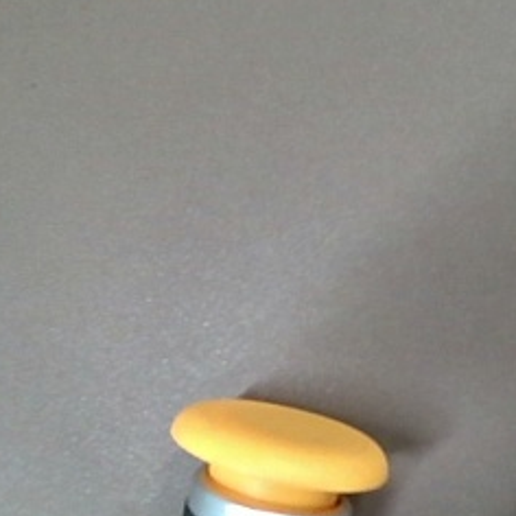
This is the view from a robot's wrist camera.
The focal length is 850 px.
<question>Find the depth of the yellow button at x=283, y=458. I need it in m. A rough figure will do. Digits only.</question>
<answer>0.14</answer>
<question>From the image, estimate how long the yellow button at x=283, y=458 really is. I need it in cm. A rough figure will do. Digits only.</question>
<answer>4</answer>
